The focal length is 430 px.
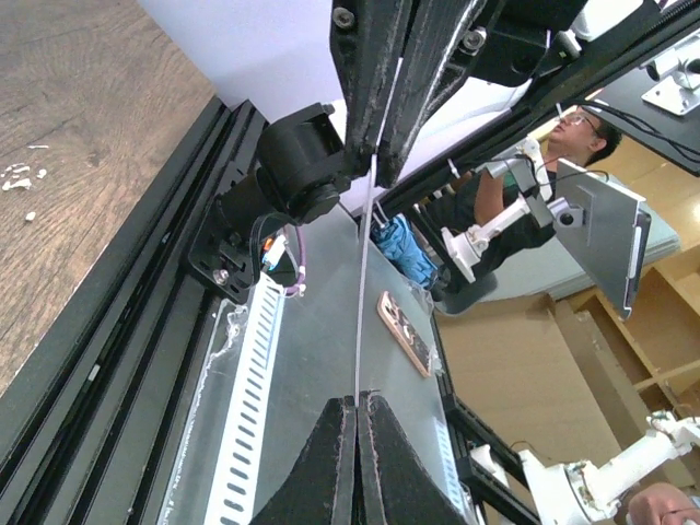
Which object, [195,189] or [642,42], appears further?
[642,42]

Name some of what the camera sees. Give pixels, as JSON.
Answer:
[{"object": "card", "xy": [368, 214]}]

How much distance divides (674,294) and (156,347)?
3.250 m

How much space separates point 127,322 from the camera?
0.297m

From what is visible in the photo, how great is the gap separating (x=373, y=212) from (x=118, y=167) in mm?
485

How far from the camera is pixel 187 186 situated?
1.428 ft

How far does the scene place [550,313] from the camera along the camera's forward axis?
114.16 inches

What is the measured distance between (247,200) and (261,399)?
18.4cm

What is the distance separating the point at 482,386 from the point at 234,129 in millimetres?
2643

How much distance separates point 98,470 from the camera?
0.230 meters

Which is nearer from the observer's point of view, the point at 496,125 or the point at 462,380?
the point at 496,125

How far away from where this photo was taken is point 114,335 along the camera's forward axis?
11.14 inches

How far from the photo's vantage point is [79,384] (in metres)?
0.247

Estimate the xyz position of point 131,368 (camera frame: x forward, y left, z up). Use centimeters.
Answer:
(27.8, 14.5, -6.6)

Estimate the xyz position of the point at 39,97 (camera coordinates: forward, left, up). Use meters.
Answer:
(0.329, 0.244, 0.131)

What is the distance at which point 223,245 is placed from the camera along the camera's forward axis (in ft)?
1.329

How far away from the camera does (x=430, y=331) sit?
2.764 feet

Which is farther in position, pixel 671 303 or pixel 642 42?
pixel 671 303
